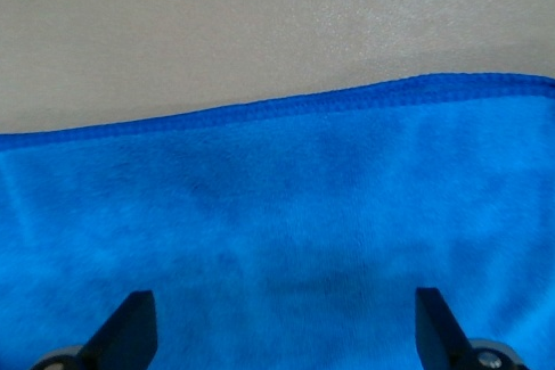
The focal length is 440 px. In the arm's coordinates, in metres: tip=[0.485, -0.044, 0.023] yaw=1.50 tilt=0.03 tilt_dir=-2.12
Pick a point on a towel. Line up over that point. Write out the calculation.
Towel: pixel (283, 225)
Where the gripper would land: (290, 272)
Gap right in the image: about -0.002 m
Gap up in the image: about 0.020 m
Image right, in the arm's axes = (cos(yaw), sin(yaw)) = (cos(1.50), sin(1.50)) = (0.071, 0.997)
Image up, in the arm's axes = (-sin(yaw), cos(yaw)) = (-0.997, 0.071)
Move = gap right * image right + gap up * image up = -0.002 * (0.071, 0.997) + 0.020 * (-0.997, 0.071) = (-0.020, -0.001) m
Target = tip + move = (0.485, -0.044) + (-0.020, -0.001) = (0.465, -0.045) m
Distance to move = sqrt((-0.020)^2 + (-0.001)^2) = 0.02002 m
Already lined up (within 0.02 m)? 0.02002 >= 0.02, so no
